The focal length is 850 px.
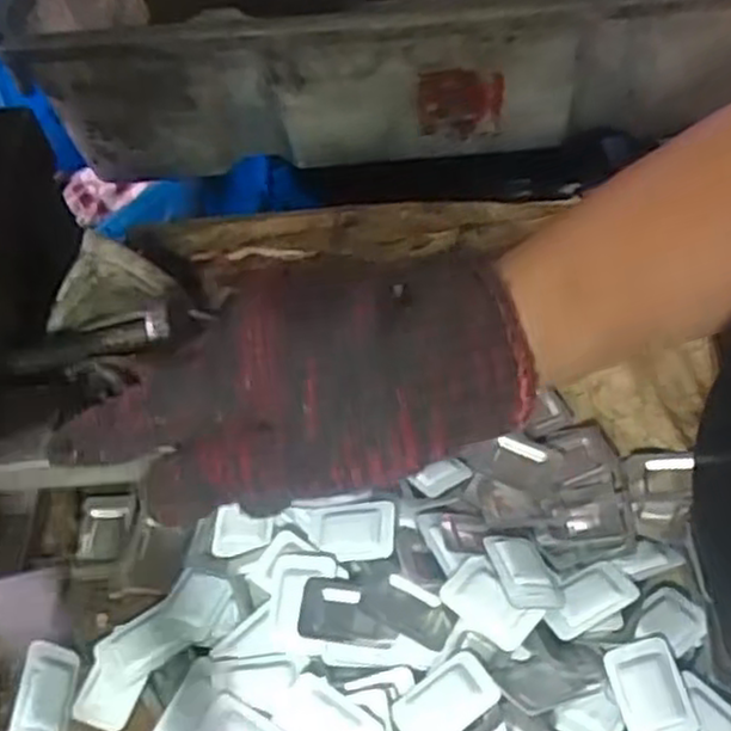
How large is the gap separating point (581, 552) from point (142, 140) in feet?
1.485

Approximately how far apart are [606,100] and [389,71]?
192 millimetres

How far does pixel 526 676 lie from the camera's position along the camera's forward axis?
335 millimetres

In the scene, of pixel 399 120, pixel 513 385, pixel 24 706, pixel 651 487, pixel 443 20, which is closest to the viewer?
pixel 513 385

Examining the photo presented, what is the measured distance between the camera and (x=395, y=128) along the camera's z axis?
0.640m

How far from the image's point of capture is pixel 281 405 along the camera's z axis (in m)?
0.289

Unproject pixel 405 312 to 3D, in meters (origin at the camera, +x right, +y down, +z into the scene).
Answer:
(0.015, -0.019, 0.300)

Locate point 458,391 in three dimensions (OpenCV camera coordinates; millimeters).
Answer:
(33, 9, 298)

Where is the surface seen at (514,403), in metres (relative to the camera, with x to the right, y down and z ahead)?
(0.056, 0.014, 0.311)

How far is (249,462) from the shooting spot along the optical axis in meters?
0.305

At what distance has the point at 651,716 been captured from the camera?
317 mm

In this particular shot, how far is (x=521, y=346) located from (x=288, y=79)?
357mm

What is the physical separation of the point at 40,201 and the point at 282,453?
0.955 feet

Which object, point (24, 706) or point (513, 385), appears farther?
point (24, 706)

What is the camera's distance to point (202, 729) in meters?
0.339

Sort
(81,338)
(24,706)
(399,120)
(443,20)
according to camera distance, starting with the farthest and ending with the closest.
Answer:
(399,120) > (443,20) > (81,338) > (24,706)

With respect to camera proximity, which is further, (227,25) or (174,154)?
(174,154)

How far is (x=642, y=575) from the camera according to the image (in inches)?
14.05

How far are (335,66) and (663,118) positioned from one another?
0.269 metres

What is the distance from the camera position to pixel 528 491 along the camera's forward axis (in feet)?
1.280

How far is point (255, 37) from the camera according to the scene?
547 mm

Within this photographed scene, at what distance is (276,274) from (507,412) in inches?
8.02

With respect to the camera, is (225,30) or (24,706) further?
(225,30)
